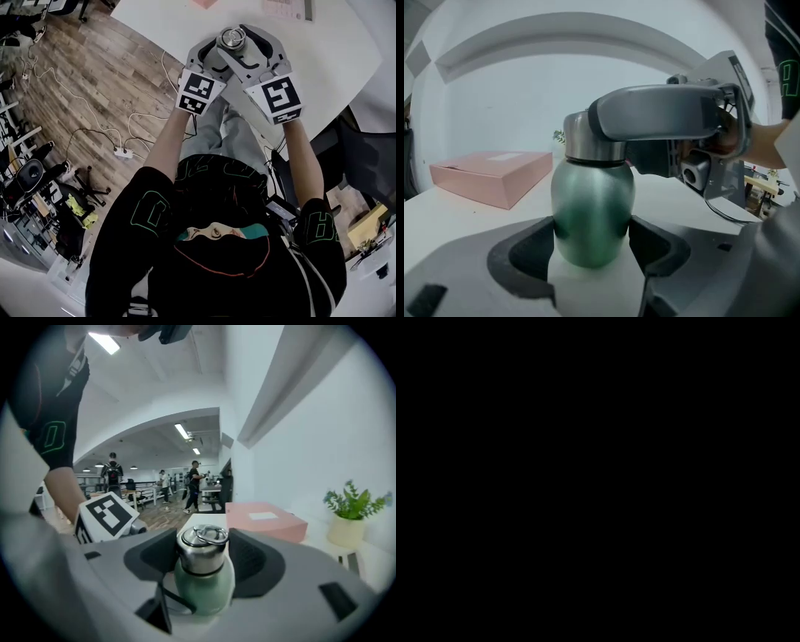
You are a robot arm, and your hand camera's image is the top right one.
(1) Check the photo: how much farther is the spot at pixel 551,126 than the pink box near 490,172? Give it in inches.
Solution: 15.0 inches
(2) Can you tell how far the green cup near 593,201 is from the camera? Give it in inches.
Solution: 2.4 inches
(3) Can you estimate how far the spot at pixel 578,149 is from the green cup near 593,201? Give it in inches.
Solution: 1.2 inches
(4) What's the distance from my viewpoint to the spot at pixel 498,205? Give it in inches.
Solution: 5.1 inches
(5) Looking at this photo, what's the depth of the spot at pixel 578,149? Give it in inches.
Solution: 2.5 inches
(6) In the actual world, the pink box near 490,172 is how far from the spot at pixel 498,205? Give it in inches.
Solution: 2.3 inches
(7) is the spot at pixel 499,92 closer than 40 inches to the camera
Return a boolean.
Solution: true
